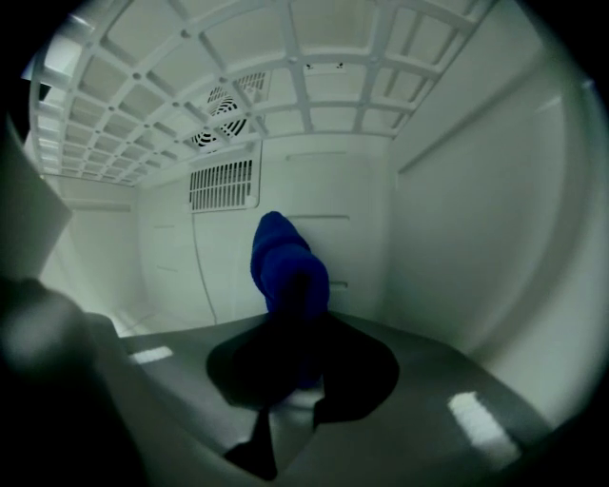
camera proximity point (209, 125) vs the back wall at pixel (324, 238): Point (209, 125)
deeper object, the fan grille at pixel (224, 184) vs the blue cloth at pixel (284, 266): The fan grille
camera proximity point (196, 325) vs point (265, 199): Point (265, 199)
